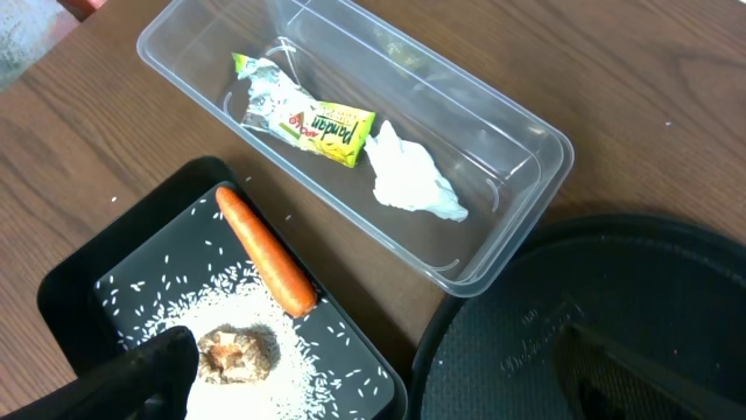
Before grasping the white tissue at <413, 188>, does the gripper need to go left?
No

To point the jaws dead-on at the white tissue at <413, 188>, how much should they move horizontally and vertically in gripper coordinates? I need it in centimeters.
Shift 3.1 cm right and 5.0 cm down.

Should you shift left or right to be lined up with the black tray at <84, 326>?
Looks like left.

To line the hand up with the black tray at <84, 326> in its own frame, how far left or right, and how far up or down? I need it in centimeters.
It's 25.2 cm left and 16.1 cm down.

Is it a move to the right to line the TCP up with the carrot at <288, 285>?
No

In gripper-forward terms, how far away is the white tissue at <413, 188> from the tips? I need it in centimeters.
It's 22.0 cm.

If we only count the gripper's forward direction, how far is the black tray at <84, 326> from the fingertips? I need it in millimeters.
It's 176 mm.

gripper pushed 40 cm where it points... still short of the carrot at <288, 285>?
No

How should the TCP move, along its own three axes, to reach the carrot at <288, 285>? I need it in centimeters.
Go 7.0 cm left, 11.8 cm down and 17.9 cm forward.

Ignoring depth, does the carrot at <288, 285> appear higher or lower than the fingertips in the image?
In the image, the carrot at <288, 285> appears higher than the fingertips.

